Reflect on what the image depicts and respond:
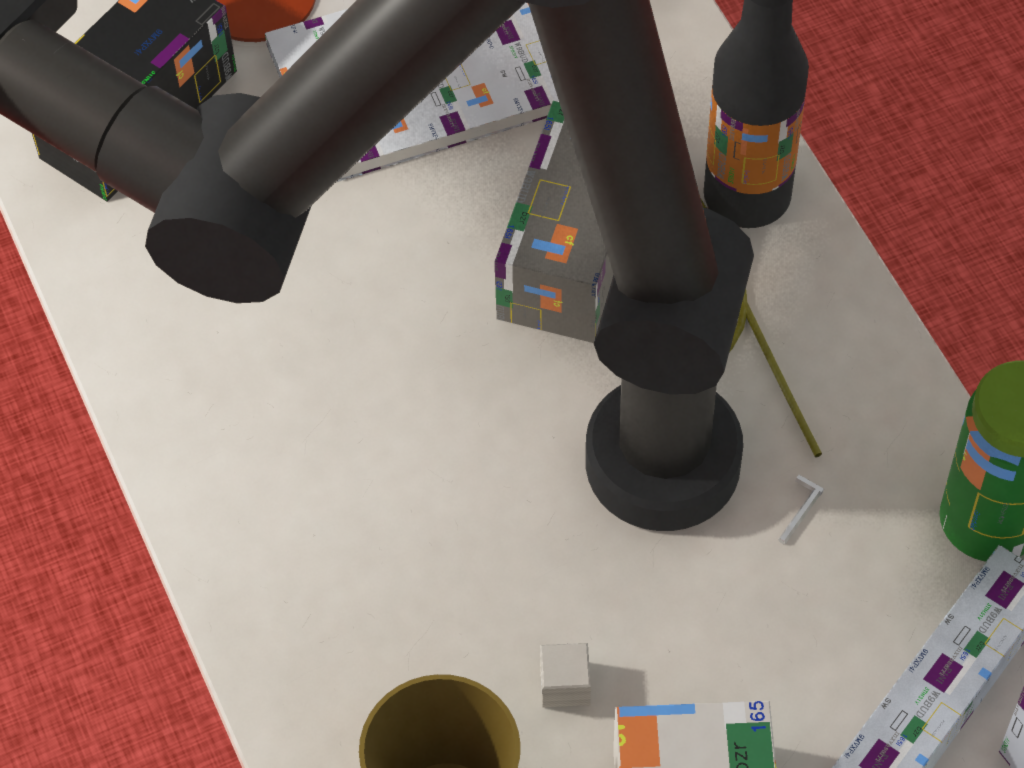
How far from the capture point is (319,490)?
162.0cm

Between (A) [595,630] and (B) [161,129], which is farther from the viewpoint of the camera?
(A) [595,630]

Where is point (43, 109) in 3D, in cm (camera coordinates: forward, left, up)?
(133.2, 24.5, 14.3)

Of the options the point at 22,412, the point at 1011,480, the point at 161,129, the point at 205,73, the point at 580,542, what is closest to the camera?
the point at 161,129

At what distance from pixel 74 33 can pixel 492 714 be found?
2.105 ft

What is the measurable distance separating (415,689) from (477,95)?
486 mm

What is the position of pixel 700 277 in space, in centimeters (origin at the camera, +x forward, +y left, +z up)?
(140.8, -10.4, 5.9)

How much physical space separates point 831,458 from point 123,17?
56.2 cm

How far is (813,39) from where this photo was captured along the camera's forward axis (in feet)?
8.536

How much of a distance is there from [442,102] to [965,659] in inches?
21.16

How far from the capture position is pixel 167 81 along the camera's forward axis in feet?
5.641

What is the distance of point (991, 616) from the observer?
152.6cm

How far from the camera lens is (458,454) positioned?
1632mm

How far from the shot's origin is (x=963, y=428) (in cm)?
150.3

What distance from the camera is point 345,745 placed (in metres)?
1.530

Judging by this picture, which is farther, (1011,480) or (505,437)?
(505,437)

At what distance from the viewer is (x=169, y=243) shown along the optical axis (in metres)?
1.314
